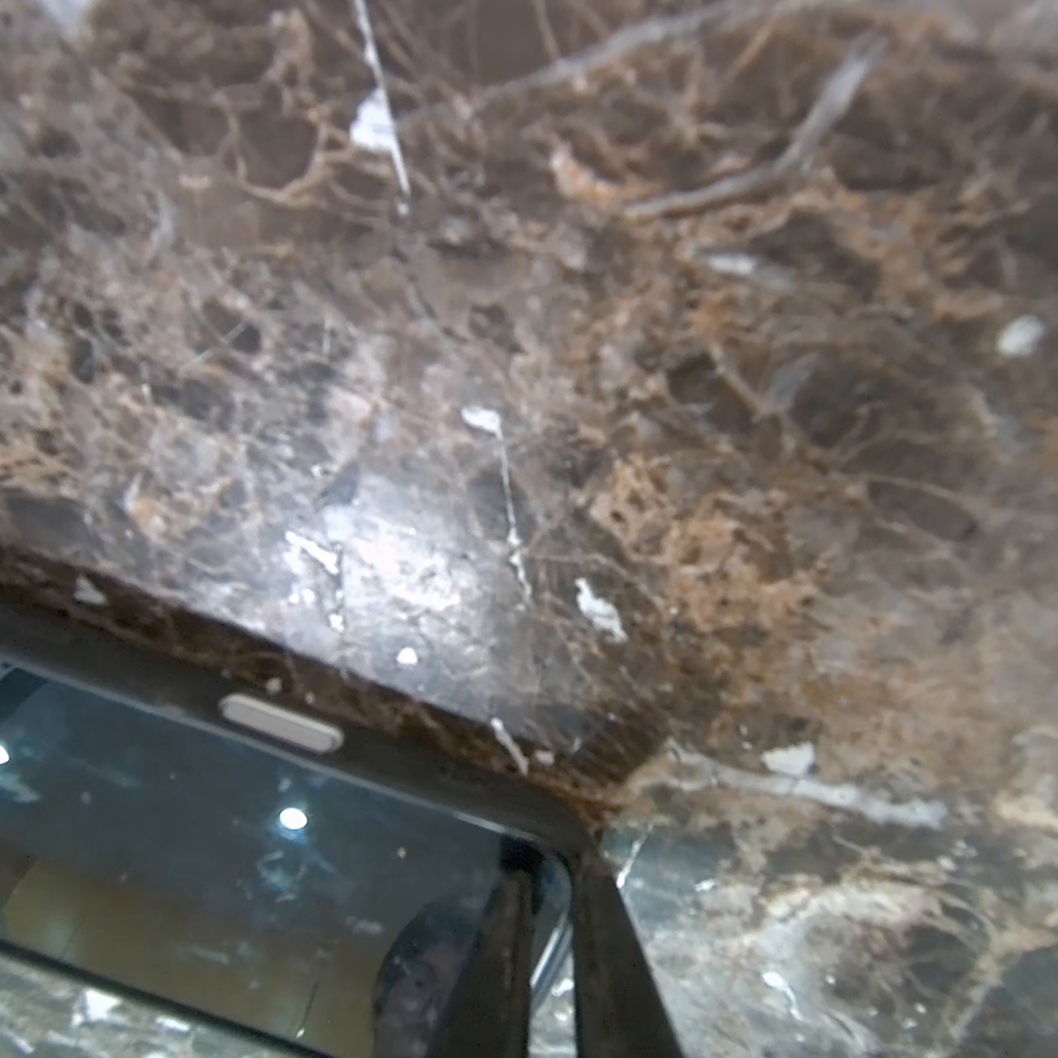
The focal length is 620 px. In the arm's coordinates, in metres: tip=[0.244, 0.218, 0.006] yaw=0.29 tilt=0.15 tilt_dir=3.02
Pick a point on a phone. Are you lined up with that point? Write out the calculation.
Phone: at (32, 784)
Where the gripper would land: (554, 844)
Gap right in the picture ≈ -0.087 m
Gap up in the picture ≈ 0.008 m
Picture right, in the arm's axes = (cos(yaw), sin(yaw)) = (cos(0.29), sin(0.29)) = (0.958, 0.286)
Picture up, in the arm's axes = (-sin(yaw), cos(yaw)) = (-0.286, 0.958)
Move = gap right × picture right + gap up × picture up = -0.087 × (0.958, 0.286) + 0.008 × (-0.286, 0.958) = (-0.086, -0.017) m
Target = tip + move = (0.244, 0.218) + (-0.086, -0.017) = (0.158, 0.201) m
Distance to move = √((-0.086)² + (-0.017)²) = 0.088 m
Lined up (within 0.02 m)? 0.088 ≥ 0.02, so no
